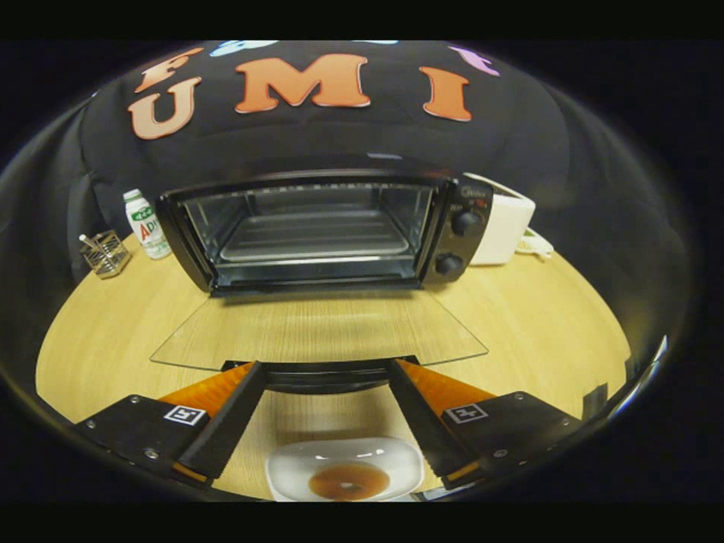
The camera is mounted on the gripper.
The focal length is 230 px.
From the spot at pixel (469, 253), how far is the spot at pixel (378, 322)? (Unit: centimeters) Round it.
About 17 cm, straight-line.
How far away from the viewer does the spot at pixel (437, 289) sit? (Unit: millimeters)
339 mm.
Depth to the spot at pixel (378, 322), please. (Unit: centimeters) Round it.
29 cm.
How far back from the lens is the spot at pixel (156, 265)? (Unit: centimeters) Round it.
Around 31 cm.
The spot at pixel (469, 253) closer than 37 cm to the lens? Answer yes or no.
yes
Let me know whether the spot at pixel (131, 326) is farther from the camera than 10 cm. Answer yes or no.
yes
